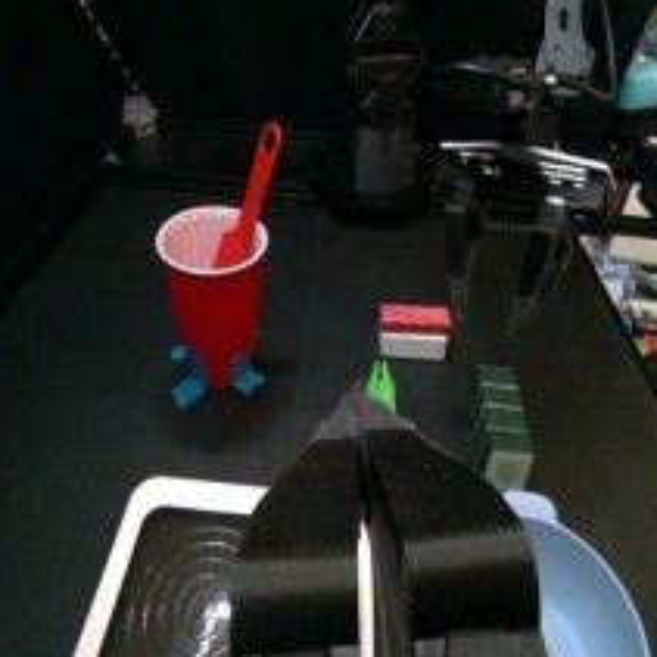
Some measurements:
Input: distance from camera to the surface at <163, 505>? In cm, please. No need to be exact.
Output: 39 cm
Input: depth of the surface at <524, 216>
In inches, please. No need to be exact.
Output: 30 in
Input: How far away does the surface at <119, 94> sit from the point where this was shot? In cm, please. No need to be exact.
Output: 89 cm
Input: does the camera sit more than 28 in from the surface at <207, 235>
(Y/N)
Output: N
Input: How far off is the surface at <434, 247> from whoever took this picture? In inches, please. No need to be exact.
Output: 28 in
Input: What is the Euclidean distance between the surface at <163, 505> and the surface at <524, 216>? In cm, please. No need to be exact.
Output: 62 cm
